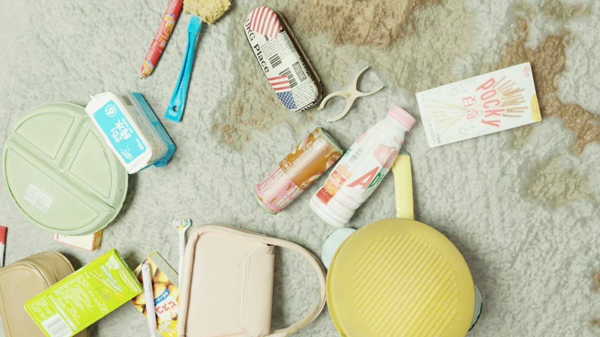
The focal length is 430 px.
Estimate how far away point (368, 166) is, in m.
0.61
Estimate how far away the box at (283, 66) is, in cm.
63.0
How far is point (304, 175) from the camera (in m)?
0.63
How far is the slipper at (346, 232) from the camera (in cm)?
65.2
